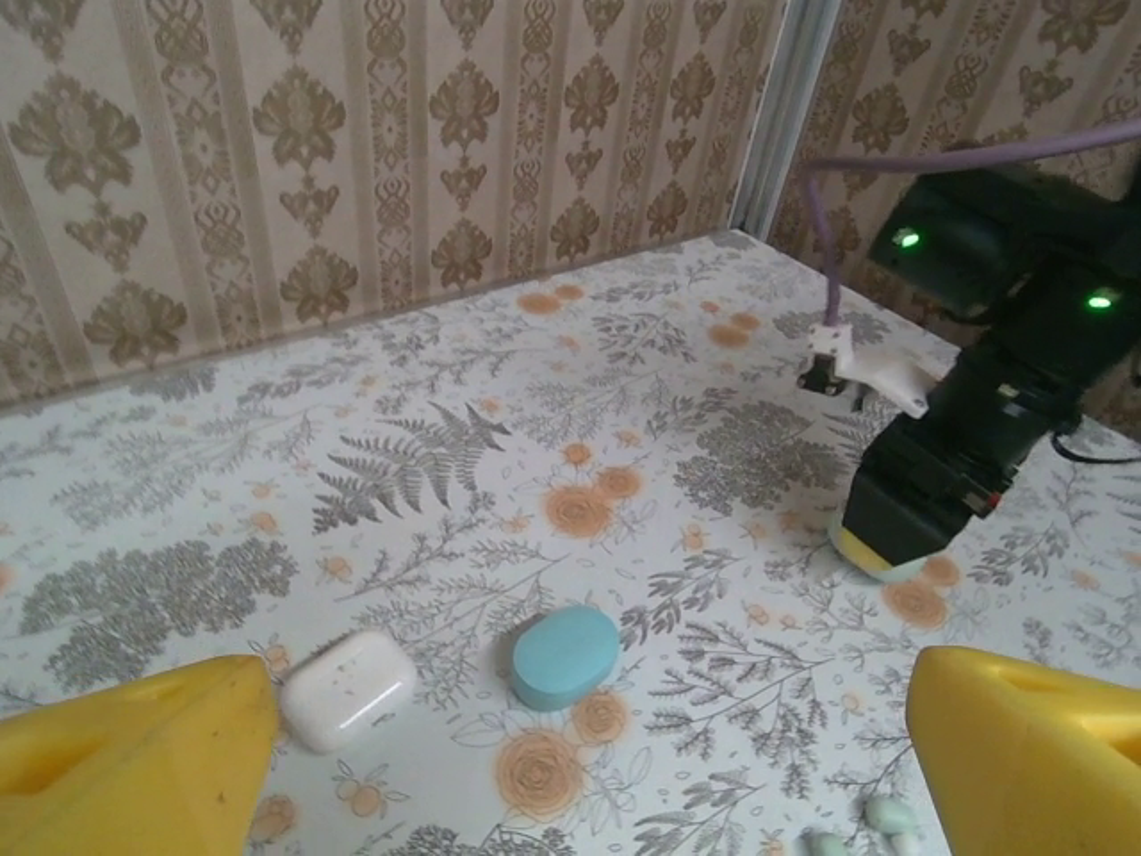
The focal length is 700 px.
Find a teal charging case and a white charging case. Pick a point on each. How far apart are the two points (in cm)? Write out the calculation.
Teal charging case: at (566, 655), depth: about 34.8 cm
White charging case: at (348, 689), depth: about 32.3 cm
Offset across the image: about 10.2 cm
Depth offset = 34.8 - 32.3 = 2.5 cm
Distance = sqrt(offset across the image^2 + depth offset^2) = sqrt(10.2^2 + 2.5^2) = 10.5 cm
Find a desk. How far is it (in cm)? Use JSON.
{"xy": [446, 535], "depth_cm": 42.9}
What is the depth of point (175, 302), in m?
0.529
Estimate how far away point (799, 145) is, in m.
0.840
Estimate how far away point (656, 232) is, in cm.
83.8
